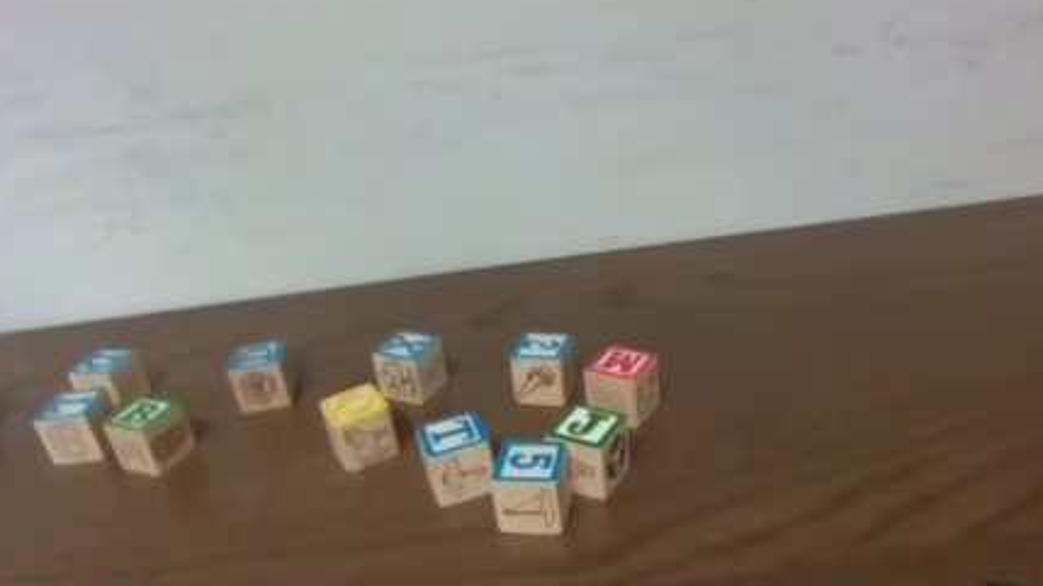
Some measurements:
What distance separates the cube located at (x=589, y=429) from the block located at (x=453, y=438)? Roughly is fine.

6 cm

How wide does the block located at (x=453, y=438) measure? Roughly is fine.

3 cm

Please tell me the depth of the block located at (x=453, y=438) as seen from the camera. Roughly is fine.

37 cm or so.

